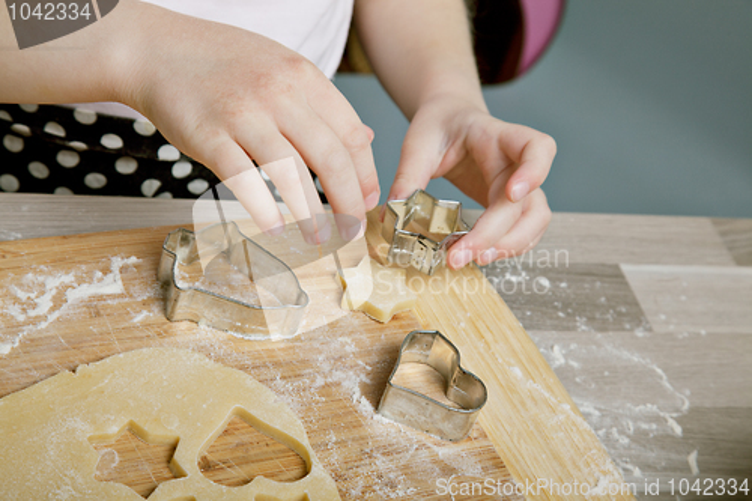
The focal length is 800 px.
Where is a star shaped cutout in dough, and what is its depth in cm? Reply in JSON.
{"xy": [136, 459], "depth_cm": 30.8}
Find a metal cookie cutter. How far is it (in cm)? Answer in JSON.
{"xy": [227, 306], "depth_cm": 34.0}
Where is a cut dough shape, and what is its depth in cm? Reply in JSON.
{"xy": [376, 291], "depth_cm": 37.1}
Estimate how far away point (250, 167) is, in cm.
32.6
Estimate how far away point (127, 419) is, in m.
0.312
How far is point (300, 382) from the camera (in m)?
0.340
